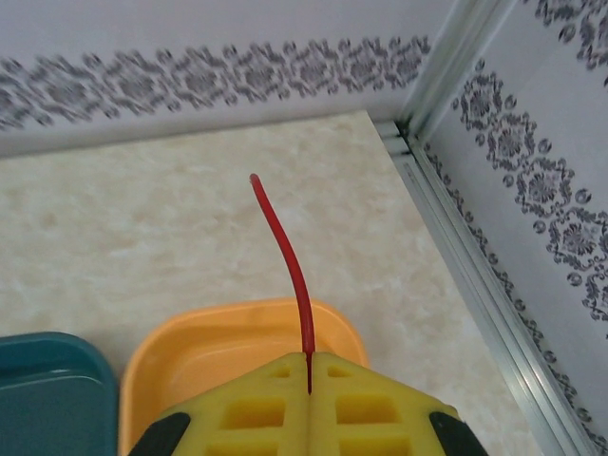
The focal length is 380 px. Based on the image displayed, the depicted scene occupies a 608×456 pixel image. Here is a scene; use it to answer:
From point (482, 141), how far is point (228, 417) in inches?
17.47

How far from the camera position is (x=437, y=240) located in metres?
0.431

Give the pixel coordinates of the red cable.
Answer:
(288, 252)

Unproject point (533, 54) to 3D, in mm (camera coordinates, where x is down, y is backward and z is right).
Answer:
(-167, -347, 215)

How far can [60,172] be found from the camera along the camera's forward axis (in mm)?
372

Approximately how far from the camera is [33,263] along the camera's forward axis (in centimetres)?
32.5

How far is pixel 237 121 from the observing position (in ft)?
1.408

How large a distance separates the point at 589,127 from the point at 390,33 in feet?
0.683

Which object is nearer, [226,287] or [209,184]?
[226,287]

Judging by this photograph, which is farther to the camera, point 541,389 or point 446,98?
point 446,98

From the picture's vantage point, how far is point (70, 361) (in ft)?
0.881

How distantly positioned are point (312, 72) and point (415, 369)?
1.044 feet

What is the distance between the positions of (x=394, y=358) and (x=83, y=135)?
37.7 centimetres

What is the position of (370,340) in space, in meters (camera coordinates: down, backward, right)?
(0.099, -0.340, 0.061)

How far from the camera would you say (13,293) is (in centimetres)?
31.1

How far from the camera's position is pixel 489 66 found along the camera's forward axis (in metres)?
0.397

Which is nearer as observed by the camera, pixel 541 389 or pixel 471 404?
pixel 471 404

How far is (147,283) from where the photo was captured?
33.3 centimetres
